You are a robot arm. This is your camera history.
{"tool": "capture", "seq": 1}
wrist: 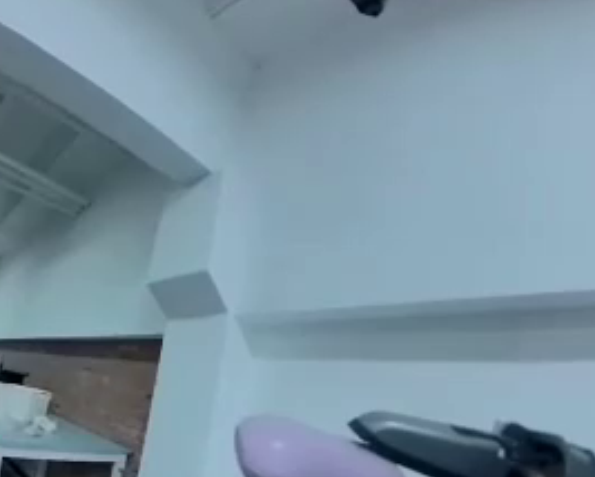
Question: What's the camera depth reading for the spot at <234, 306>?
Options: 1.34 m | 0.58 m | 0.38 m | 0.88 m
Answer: 1.34 m

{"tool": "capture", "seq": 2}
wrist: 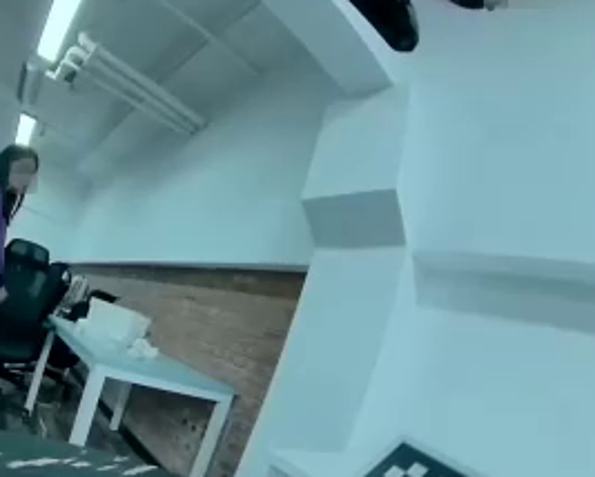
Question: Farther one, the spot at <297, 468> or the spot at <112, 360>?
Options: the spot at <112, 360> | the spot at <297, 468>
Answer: the spot at <112, 360>

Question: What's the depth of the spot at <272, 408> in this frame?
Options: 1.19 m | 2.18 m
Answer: 1.19 m

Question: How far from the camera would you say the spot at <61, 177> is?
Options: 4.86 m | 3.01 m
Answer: 4.86 m

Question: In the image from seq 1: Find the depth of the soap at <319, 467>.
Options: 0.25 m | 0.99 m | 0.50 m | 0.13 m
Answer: 0.13 m

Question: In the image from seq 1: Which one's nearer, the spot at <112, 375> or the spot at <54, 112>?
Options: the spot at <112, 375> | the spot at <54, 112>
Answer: the spot at <112, 375>

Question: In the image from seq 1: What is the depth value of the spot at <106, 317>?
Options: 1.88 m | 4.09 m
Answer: 1.88 m

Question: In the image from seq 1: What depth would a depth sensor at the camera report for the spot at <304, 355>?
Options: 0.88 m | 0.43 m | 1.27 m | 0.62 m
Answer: 1.27 m

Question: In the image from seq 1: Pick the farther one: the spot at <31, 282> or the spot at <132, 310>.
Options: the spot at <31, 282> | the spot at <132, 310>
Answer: the spot at <31, 282>

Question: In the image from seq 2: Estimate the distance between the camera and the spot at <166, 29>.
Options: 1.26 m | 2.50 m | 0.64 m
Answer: 2.50 m

